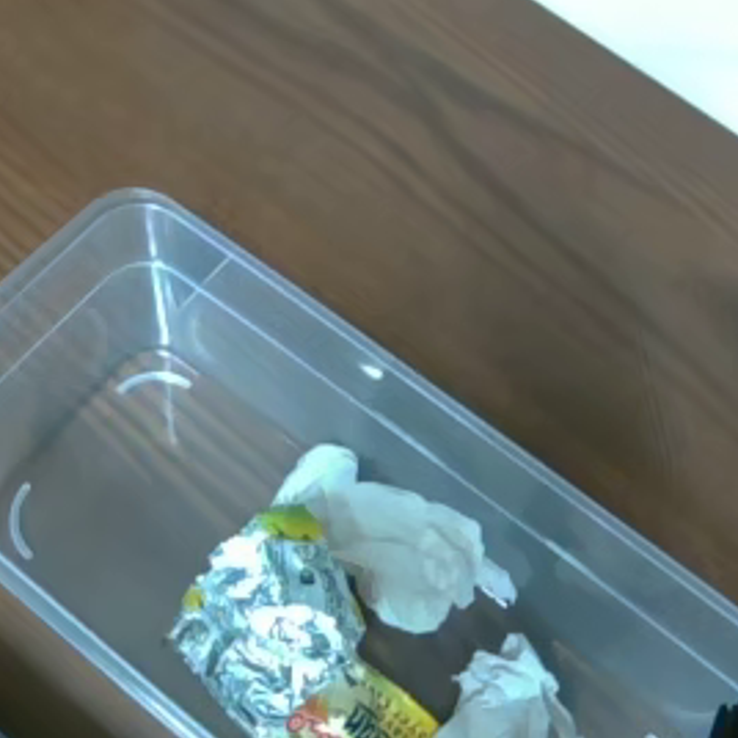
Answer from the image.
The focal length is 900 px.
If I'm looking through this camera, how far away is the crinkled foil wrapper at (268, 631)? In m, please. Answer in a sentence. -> The camera is separated from the crinkled foil wrapper at (268, 631) by 0.315 m.
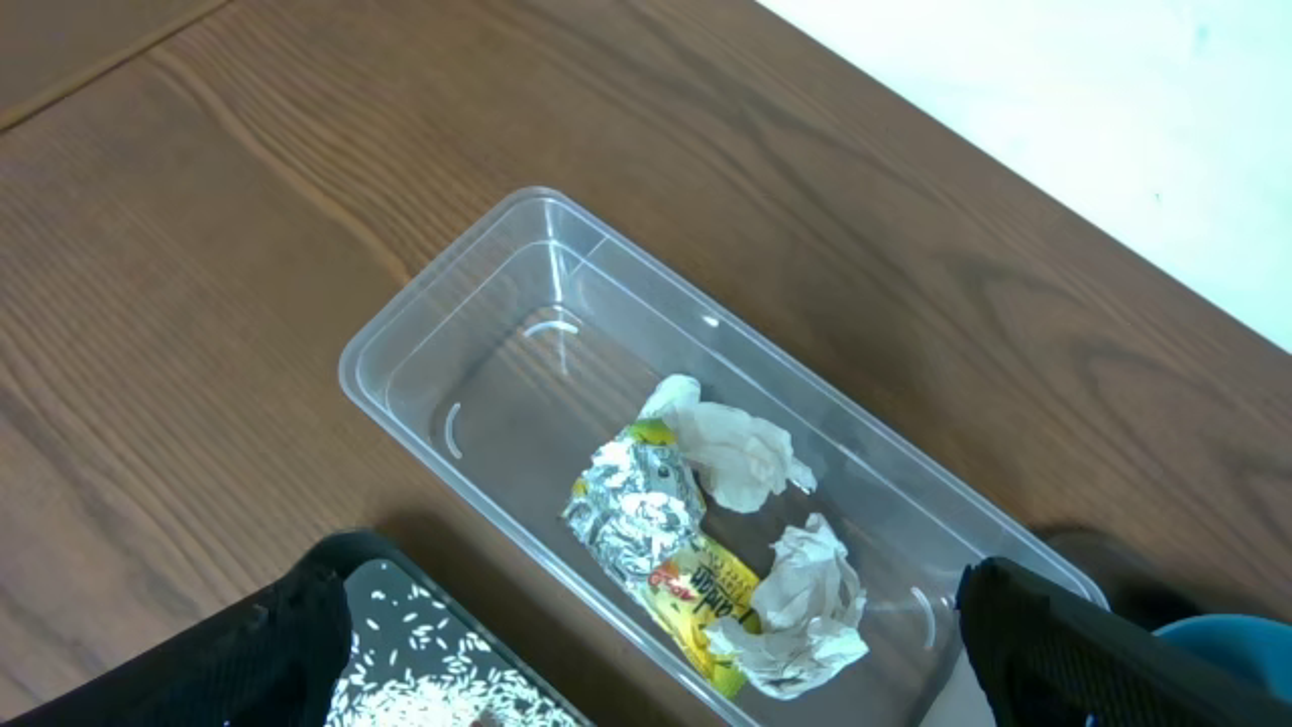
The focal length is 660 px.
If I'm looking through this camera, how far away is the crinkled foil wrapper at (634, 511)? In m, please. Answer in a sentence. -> The camera is separated from the crinkled foil wrapper at (634, 511) by 0.315 m.
